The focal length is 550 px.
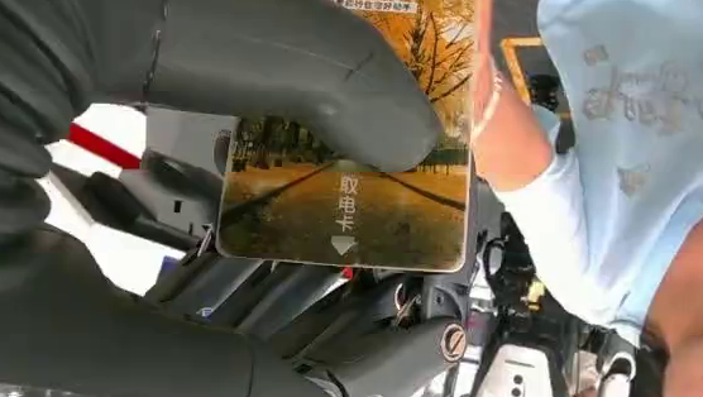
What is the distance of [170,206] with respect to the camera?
1341mm

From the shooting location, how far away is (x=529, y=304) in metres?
1.87

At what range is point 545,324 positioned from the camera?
72.39 inches

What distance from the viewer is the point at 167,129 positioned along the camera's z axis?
4.524 feet

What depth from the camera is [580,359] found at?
182.3 cm

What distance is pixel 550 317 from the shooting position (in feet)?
6.08

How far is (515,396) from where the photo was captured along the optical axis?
1.70m
